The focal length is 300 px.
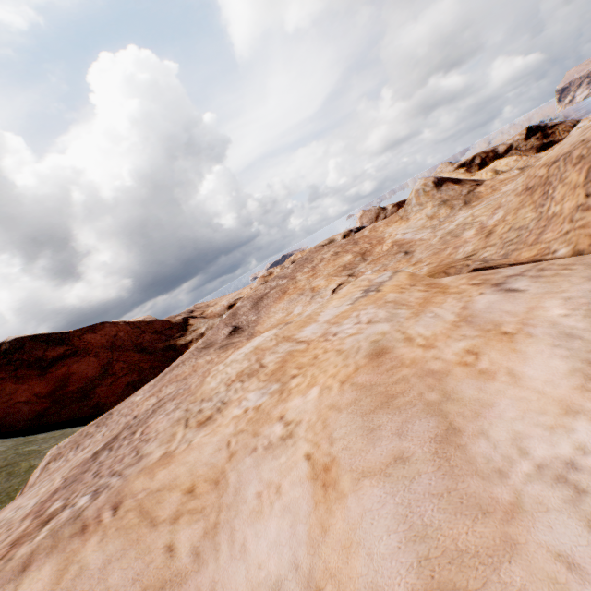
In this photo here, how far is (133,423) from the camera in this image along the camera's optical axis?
24.7ft

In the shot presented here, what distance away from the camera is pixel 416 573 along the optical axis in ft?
6.77

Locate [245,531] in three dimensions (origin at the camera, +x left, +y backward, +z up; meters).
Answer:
(0.52, -3.06, -2.44)

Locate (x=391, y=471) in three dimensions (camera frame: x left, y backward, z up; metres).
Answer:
(-0.92, -2.86, -1.70)

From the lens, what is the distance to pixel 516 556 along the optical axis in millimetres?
1959

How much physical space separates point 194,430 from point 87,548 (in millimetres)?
2107

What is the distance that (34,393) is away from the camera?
20.2 meters

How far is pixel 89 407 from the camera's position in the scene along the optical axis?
850 inches

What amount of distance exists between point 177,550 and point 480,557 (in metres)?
3.00

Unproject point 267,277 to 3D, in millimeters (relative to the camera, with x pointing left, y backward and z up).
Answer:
(4018, -42156, 2569)

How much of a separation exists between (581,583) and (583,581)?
2 cm

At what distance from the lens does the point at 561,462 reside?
229 centimetres

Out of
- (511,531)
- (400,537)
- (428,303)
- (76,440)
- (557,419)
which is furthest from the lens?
(76,440)

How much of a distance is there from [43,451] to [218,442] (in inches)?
572

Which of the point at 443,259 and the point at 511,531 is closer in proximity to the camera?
the point at 511,531

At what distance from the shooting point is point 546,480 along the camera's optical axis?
2236 millimetres

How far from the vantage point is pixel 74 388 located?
2200 cm

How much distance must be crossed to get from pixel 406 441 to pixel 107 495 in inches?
182

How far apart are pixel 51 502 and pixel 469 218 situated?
16095mm

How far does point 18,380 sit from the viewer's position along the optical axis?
66.5ft

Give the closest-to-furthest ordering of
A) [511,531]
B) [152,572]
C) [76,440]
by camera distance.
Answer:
[511,531], [152,572], [76,440]

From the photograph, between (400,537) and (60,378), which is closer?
(400,537)
